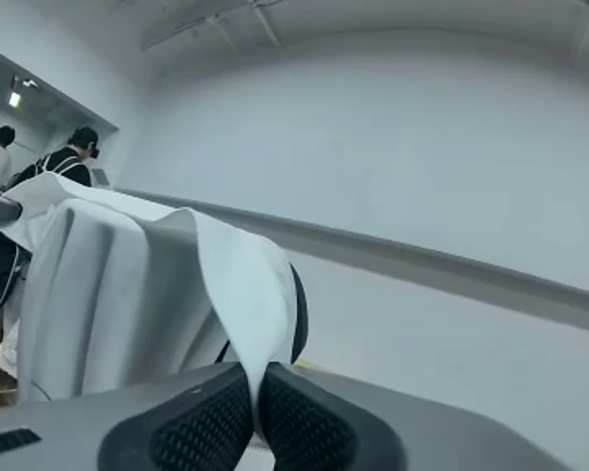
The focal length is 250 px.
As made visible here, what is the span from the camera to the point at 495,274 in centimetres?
100.6

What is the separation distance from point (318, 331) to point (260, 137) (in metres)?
1.330

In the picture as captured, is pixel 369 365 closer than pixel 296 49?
Yes

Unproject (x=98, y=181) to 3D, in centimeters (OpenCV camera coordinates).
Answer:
(-237.4, -68.8, 245.0)

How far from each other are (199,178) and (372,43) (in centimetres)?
166.6

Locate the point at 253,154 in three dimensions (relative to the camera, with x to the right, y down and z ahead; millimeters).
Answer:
(-277, -571, 1659)

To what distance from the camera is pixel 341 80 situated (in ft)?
5.106

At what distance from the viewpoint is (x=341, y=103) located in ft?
4.935

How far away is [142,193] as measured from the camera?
6.839 ft

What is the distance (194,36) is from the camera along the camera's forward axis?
206.5 cm

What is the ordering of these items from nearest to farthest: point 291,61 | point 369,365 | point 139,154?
point 369,365 < point 291,61 < point 139,154

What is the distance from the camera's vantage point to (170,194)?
1898 millimetres

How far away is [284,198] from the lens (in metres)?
1.475

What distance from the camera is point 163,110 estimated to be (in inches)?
92.55

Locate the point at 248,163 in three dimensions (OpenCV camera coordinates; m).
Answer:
(-0.310, -0.500, 1.653)

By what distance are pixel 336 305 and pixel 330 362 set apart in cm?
29.8

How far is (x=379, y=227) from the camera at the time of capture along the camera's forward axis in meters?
1.232

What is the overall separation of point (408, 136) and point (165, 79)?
2963 mm

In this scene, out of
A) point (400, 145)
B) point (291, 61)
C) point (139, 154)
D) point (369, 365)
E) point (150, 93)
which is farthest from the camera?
point (150, 93)

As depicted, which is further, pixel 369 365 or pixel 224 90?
pixel 224 90

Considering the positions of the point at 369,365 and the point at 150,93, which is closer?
the point at 369,365

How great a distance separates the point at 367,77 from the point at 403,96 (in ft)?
0.986

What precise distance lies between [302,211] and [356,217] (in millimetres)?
308
